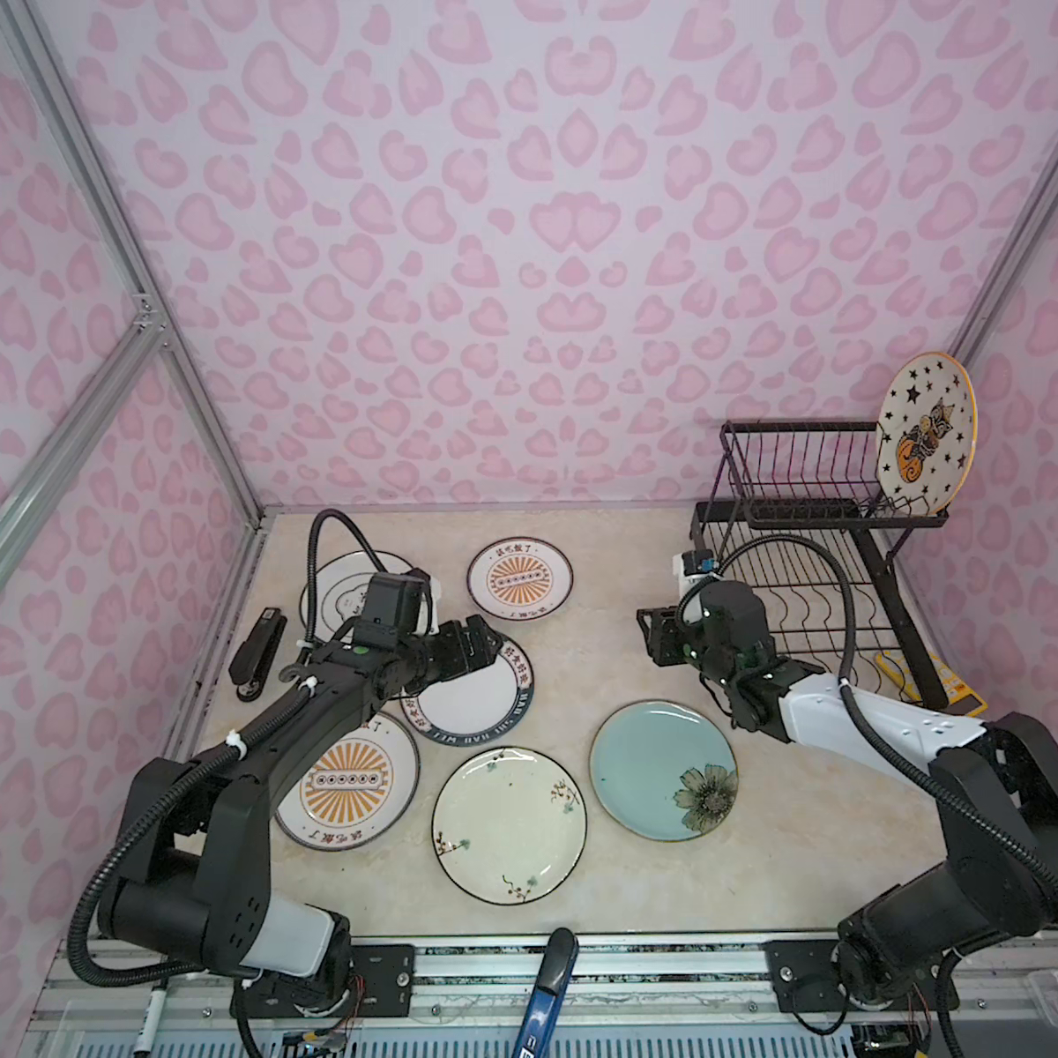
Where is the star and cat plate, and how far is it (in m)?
(926, 414), 0.901 m
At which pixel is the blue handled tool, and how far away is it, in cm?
(534, 1039), 67.9 cm
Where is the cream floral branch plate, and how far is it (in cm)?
(510, 824), 85.6 cm
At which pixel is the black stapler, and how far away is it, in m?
(270, 628), 1.038 m
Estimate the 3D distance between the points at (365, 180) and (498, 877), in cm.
89.7
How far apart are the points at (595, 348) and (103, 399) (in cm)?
67.6
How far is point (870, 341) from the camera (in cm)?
102.0
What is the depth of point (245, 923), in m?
0.453
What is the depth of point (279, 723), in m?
0.533
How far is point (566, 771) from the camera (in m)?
0.893
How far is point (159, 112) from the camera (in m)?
0.781
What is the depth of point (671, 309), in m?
0.985
